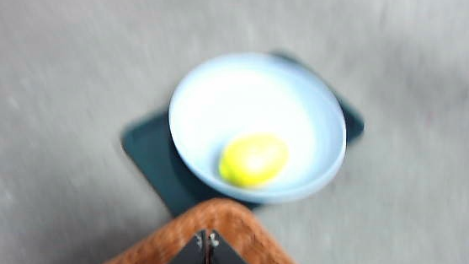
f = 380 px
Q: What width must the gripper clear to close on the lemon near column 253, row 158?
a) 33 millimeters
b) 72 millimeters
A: b)
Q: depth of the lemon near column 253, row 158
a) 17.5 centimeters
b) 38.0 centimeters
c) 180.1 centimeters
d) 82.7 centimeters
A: b)
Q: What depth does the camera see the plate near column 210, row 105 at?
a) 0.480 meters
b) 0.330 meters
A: a)
